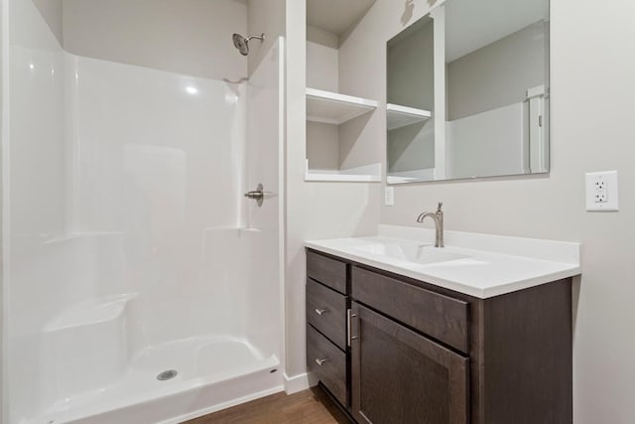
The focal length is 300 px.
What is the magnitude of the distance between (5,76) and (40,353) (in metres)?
1.14

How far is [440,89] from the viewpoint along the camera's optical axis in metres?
1.52

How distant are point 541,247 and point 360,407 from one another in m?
0.92

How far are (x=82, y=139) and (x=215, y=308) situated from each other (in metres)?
1.38

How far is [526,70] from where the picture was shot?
1.15 meters

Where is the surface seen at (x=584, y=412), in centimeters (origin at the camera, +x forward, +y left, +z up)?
(100, -88, -66)

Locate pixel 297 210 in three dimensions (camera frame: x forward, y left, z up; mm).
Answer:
(1653, 110, 11)

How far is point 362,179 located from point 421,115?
478 millimetres

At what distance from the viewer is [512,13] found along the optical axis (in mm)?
1188

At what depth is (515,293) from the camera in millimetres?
834

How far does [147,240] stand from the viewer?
6.66 feet

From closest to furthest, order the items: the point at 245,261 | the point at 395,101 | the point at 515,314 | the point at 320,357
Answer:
1. the point at 515,314
2. the point at 320,357
3. the point at 395,101
4. the point at 245,261

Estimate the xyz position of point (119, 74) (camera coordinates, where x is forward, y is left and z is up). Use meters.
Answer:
(1.94, 1.26, 0.87)

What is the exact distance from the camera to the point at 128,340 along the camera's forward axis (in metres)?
1.83

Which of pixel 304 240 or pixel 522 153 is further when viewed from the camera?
pixel 304 240

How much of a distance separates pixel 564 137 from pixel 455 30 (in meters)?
0.72

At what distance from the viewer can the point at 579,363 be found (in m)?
1.01

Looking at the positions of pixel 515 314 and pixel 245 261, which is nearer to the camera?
pixel 515 314

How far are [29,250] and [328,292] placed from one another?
4.29 feet

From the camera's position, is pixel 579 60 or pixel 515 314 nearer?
pixel 515 314

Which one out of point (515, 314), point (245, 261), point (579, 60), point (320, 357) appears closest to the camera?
point (515, 314)

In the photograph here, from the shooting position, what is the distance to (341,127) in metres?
2.31

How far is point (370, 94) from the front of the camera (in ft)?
6.57
